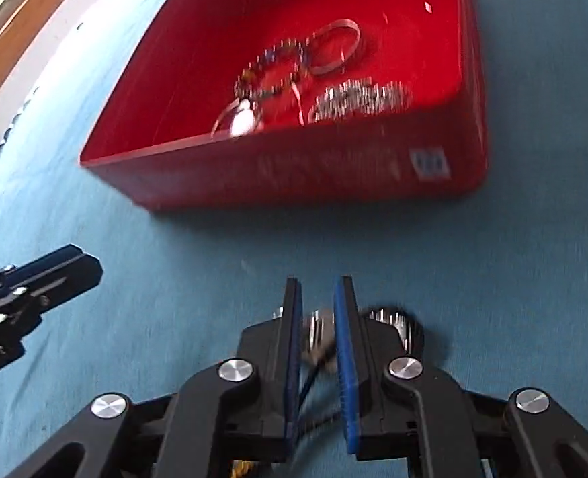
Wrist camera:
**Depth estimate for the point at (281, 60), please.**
The camera is 0.293 meters from the point at (281, 60).

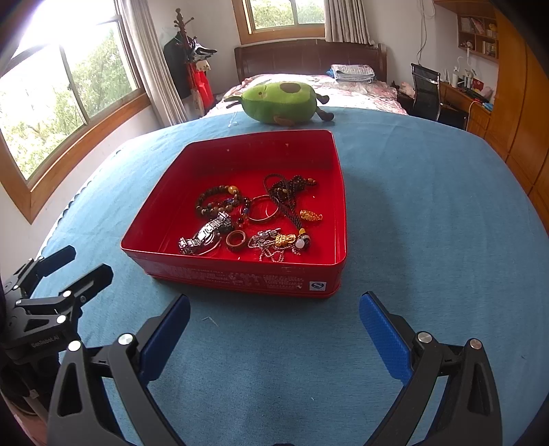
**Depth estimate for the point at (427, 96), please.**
The camera is 1.319 meters from the point at (427, 96).

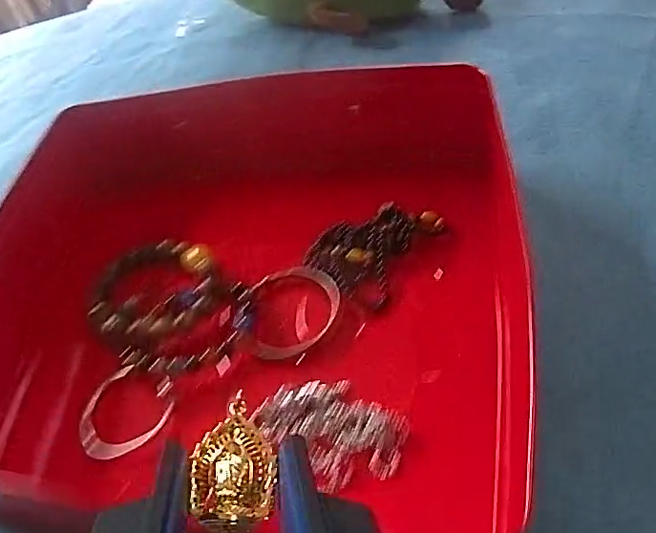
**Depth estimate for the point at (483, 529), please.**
The camera is 0.202 meters from the point at (483, 529).

